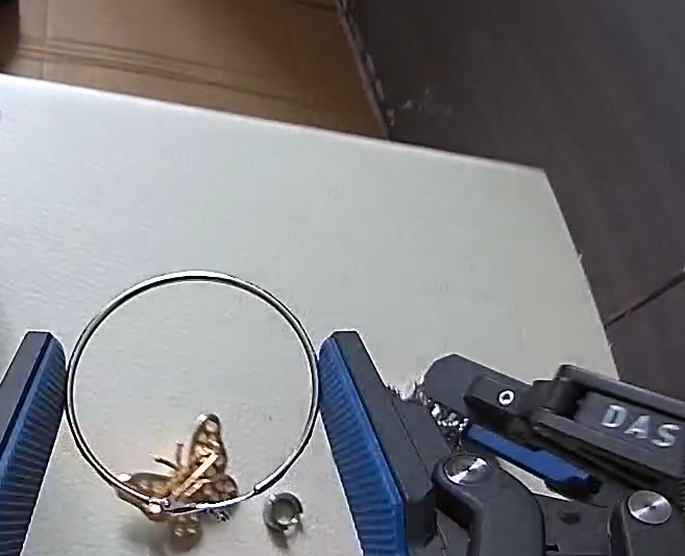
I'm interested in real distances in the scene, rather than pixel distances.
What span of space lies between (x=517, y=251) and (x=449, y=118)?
0.640 metres

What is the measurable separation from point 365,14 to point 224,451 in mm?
1048

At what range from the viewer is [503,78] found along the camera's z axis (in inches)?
33.00

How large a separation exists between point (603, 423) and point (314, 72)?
0.957 metres

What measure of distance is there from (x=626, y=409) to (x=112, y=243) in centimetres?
16.9

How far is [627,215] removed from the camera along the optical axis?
2.246 ft

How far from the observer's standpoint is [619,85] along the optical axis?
686 mm

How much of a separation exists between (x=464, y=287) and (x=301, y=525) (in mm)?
137

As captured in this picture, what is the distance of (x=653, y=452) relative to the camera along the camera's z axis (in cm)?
14.4

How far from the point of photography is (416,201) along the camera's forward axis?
30.4cm

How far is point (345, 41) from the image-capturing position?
3.664ft

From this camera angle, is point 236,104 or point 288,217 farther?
point 236,104

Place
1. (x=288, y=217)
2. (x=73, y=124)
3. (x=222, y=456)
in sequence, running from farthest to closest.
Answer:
(x=288, y=217) > (x=73, y=124) > (x=222, y=456)

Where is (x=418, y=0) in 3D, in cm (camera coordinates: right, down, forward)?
(14.0, -44.2, 97.7)

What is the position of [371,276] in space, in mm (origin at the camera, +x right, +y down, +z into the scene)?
(12, 0, 267)

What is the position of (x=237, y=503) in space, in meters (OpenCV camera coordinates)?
(-0.030, 0.072, 0.194)

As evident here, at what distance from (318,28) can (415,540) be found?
3.679ft

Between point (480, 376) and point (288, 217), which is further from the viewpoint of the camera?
point (288, 217)

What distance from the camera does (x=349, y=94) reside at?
104.5cm

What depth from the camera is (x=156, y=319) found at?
8.14 inches

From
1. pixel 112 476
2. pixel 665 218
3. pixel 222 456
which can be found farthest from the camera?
pixel 665 218

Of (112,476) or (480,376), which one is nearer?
(112,476)

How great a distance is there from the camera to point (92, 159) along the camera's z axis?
0.716 ft
